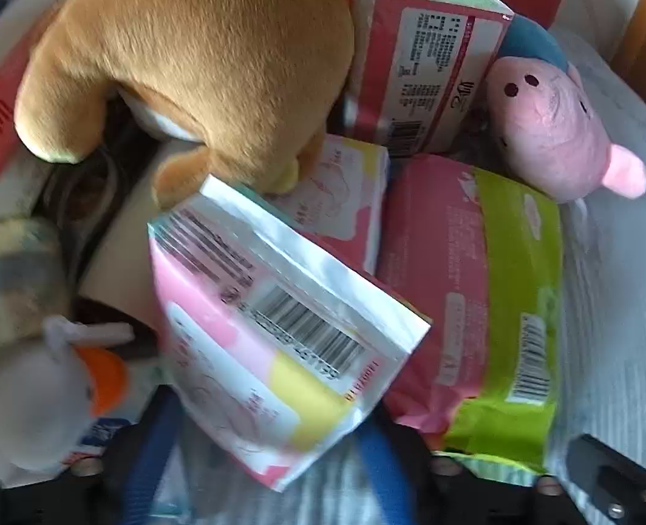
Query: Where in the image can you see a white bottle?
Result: No white bottle visible.
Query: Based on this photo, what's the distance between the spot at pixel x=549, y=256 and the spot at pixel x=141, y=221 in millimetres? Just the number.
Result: 198
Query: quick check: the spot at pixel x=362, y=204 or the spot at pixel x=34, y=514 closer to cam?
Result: spot at pixel x=34, y=514
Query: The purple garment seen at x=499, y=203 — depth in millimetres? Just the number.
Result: Purple garment not found.
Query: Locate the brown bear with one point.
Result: x=201, y=44
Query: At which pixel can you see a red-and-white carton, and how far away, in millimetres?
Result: x=420, y=74, 171 mm
